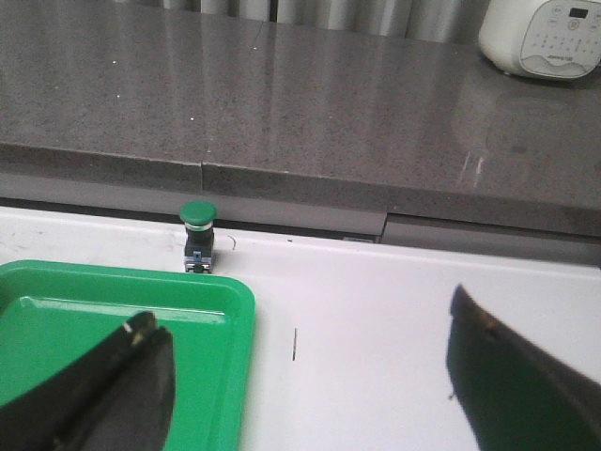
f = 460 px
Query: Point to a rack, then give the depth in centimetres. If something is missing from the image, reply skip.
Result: skip
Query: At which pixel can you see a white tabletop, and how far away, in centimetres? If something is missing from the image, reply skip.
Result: column 377, row 311, 49.4 cm
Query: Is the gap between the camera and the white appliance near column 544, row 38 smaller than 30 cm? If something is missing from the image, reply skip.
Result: no
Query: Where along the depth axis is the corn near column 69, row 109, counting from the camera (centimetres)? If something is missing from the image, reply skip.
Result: skip
